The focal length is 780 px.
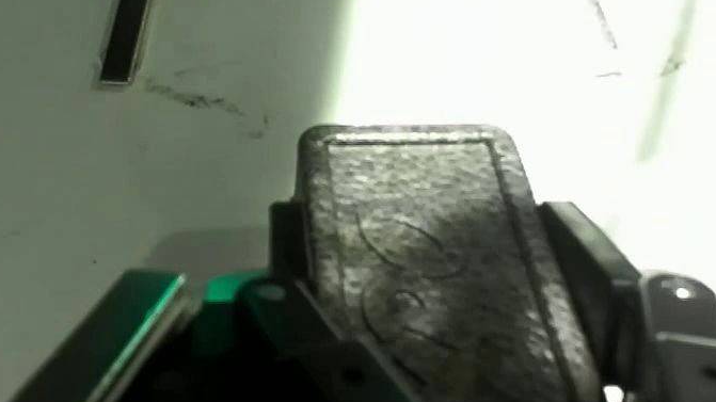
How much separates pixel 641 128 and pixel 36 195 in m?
0.171

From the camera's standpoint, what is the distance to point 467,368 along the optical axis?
0.437ft

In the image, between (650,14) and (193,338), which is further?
(650,14)

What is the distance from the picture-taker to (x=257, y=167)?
220 millimetres

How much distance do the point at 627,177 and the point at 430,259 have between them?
9.5 cm

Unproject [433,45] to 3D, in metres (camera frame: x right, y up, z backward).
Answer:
(0.023, 0.047, -0.237)

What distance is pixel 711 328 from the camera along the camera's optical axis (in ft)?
0.388

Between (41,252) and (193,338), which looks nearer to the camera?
(193,338)

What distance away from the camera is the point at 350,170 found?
15.9 centimetres

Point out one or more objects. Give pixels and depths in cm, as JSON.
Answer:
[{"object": "black strip", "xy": [133, 3], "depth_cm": 24.2}, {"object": "white panel", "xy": [37, 180], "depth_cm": 21.8}]

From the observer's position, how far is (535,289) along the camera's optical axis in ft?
0.480

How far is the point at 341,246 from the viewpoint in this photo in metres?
0.146

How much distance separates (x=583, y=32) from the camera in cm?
23.9

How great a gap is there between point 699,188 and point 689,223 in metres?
0.011

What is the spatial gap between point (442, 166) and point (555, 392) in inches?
2.01

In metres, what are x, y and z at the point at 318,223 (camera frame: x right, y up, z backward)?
(-0.008, -0.004, -0.149)

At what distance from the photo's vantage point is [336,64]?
23.4 centimetres
